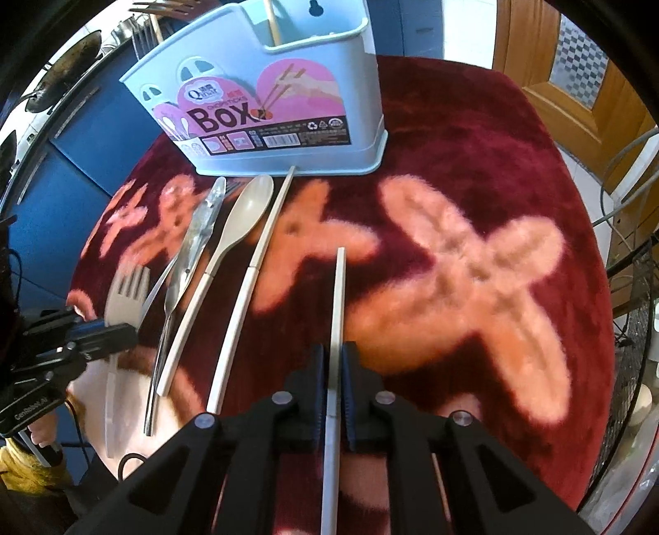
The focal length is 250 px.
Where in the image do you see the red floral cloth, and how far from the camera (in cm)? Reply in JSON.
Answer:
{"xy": [473, 173], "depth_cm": 15.1}

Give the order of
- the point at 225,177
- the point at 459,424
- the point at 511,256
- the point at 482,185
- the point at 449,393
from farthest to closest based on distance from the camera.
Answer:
the point at 225,177, the point at 482,185, the point at 511,256, the point at 449,393, the point at 459,424

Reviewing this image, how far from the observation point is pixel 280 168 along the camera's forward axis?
0.181 m

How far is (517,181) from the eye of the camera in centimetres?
14.2

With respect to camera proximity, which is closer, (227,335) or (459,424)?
(459,424)

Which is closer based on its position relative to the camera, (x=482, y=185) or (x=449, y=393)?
(x=449, y=393)

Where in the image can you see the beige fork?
[125, 288]

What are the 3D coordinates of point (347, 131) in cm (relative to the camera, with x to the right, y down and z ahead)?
(1.1, -9.6, 13.6)

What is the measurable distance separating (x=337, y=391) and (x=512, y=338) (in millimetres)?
93

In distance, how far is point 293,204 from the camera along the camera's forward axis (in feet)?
0.552

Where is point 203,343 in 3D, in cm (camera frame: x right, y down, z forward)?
(-7.8, 3.5, 13.9)

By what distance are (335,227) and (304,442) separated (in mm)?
121

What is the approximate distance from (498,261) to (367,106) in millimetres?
121

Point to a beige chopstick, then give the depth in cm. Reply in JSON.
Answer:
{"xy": [338, 304], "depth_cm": 12.7}

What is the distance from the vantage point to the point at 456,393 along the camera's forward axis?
101mm

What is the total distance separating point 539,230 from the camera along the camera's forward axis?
0.415 ft

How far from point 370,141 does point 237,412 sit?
18.6cm

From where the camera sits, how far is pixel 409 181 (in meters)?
0.159

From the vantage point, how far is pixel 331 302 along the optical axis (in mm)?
133

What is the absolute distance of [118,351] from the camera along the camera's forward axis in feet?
0.383
